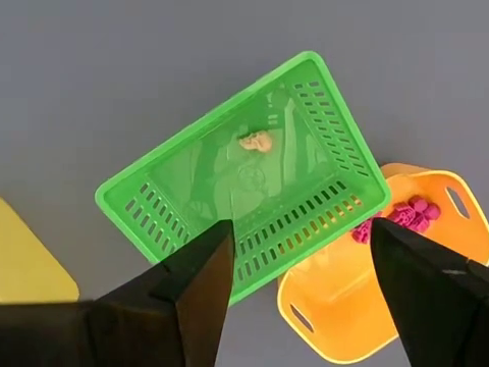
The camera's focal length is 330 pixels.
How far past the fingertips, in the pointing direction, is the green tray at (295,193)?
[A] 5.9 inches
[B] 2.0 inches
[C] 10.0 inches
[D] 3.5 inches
A
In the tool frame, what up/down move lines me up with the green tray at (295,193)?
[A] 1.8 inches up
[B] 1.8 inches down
B
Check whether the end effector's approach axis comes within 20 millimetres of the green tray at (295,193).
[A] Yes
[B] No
B
